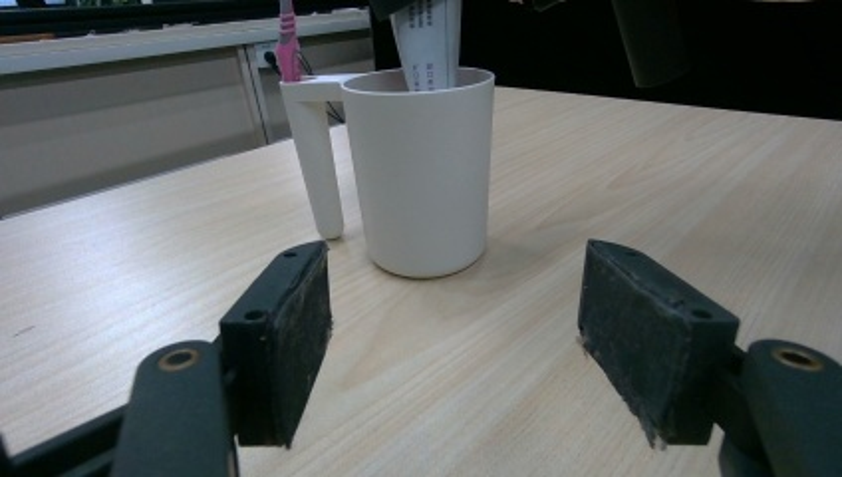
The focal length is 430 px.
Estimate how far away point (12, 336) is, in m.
0.217
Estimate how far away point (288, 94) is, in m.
0.229
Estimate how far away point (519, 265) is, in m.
0.238
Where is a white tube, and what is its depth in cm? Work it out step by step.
Position in the image: (427, 46)
Opposite edges: (396, 45), (459, 45)
Size in pixels = 459 - 396 = 63 px
True size ≈ 3.1 cm
Distance = focal length · true size / size in pixels = 430 · 3.1 / 63 = 21.2 cm
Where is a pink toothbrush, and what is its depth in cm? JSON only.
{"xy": [288, 46], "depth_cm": 21.9}
